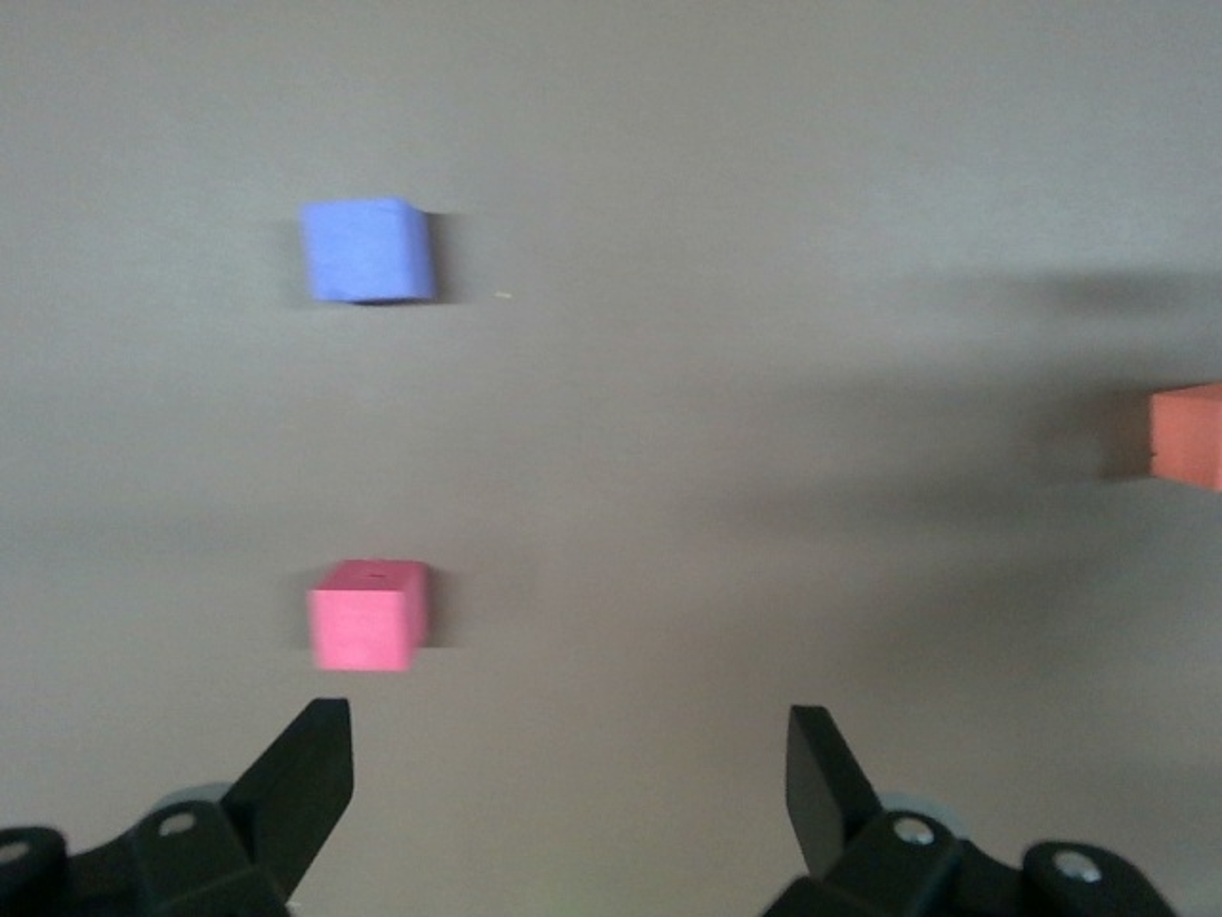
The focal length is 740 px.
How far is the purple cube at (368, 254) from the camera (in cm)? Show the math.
Real size ≈ 6.2 cm
Edges: (368, 199), (368, 302)
Apparent size = 302 - 199 = 103 px
Depth = focal length × real size / apparent size = 740 × 6.2 / 103 = 44.5 cm
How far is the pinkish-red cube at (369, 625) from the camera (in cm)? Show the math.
Real size ≈ 8.0 cm
Edges: (369, 560), (369, 671)
Apparent size = 671 - 560 = 111 px
Depth = focal length × real size / apparent size = 740 × 8.0 / 111 = 53.3 cm
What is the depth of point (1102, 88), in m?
0.50
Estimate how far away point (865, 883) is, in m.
0.09
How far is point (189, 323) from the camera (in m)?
0.52
